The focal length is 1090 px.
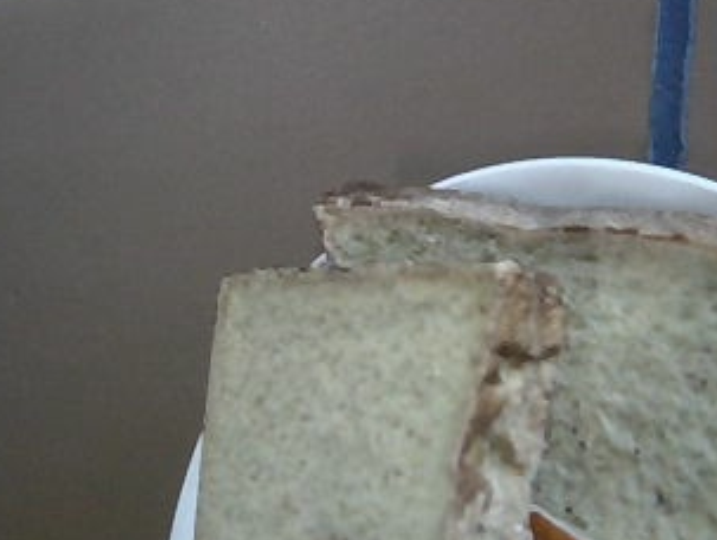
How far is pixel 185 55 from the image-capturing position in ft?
1.214

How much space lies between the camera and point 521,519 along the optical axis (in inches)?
6.58

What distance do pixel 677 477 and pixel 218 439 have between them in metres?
0.077

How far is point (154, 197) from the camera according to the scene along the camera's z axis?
368 mm

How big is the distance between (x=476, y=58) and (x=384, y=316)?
0.412 ft

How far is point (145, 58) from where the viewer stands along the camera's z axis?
38.6cm

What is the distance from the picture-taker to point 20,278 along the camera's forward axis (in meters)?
0.416

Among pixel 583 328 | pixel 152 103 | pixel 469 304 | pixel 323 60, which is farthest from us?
pixel 152 103

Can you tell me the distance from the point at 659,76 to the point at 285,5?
0.447 ft

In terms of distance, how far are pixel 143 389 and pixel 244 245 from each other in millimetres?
61

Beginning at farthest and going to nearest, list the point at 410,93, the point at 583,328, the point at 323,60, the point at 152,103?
the point at 152,103, the point at 323,60, the point at 410,93, the point at 583,328

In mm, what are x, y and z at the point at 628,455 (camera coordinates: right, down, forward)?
(46, 31, 189)

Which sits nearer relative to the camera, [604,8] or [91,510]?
[604,8]

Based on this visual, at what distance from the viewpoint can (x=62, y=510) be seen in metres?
0.371

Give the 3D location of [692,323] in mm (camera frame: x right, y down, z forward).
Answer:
(54, 9, 181)

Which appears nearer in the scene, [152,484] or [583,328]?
[583,328]

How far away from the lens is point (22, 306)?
1.348 feet

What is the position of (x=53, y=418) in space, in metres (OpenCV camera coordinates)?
(-0.106, 0.051, 0.385)

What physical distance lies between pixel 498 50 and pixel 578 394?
11.6 cm

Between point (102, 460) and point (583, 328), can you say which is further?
point (102, 460)

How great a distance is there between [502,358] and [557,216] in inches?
1.67

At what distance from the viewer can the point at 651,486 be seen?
0.187 metres

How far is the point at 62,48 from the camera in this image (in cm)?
42.5
